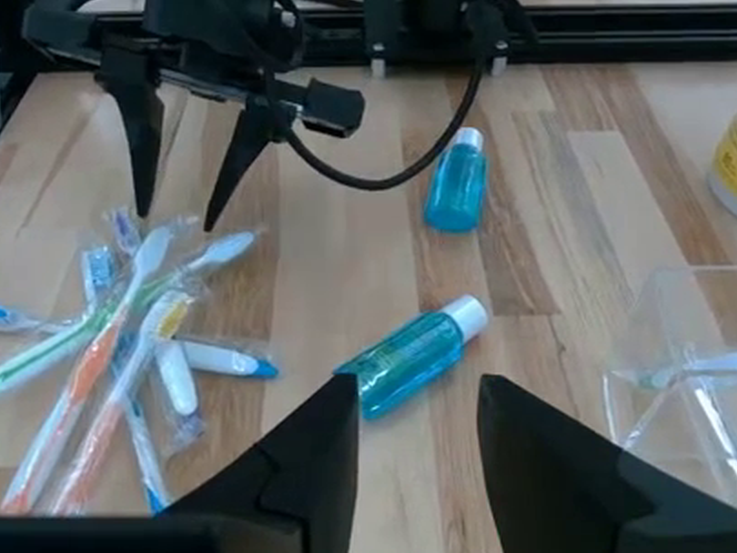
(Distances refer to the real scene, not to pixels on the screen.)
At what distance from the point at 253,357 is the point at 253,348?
0.048 ft

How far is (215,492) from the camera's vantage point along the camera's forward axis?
2.46 inches

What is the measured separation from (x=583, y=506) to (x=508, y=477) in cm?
2.3

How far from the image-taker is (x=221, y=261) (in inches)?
13.78

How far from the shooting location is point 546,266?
1.241 feet

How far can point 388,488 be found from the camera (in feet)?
0.919

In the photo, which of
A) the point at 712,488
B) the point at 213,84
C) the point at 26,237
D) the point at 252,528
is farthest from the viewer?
the point at 26,237

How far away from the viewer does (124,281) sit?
348mm

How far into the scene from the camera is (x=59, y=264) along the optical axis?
1.235 feet

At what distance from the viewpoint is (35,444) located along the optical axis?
0.953ft

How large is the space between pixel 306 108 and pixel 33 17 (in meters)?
0.145

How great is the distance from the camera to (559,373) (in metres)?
0.325

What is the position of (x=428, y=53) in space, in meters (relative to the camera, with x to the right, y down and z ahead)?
(0.052, -0.194, 0.520)

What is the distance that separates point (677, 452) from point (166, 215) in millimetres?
342

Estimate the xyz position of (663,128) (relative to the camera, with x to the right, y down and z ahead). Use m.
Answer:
(0.237, -0.119, 0.479)

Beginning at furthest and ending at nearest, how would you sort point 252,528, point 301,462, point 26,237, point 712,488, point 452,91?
1. point 452,91
2. point 26,237
3. point 712,488
4. point 301,462
5. point 252,528

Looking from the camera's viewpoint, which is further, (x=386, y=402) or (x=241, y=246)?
(x=241, y=246)

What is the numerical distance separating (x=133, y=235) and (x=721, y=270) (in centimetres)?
37.7

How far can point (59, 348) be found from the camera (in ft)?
1.022

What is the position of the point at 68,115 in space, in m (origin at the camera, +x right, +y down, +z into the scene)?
(-0.249, -0.133, 0.488)

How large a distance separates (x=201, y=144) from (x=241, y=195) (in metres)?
0.073

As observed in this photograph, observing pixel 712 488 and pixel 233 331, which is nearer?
pixel 712 488

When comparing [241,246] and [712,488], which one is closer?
[712,488]
